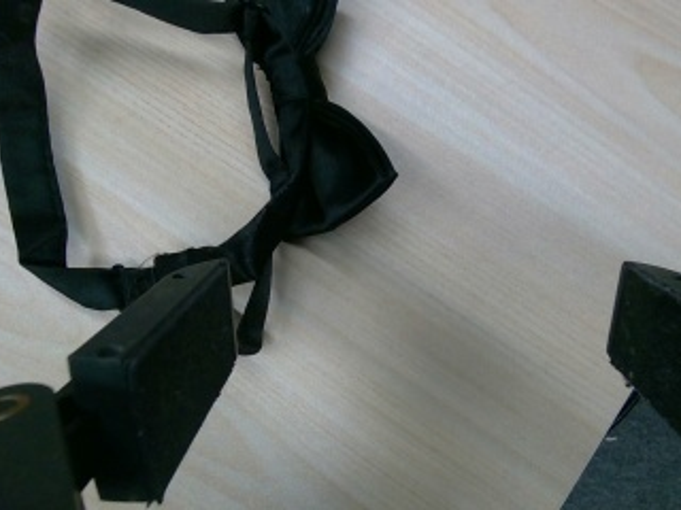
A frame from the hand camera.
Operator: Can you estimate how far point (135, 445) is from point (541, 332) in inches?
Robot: ~5.0 inches.
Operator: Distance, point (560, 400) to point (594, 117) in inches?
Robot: ~3.9 inches.
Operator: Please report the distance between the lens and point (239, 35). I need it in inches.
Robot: ~6.4 inches.
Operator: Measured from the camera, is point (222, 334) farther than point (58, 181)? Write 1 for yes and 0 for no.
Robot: 0
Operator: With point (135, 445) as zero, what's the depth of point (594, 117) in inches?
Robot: ~3.5 inches.
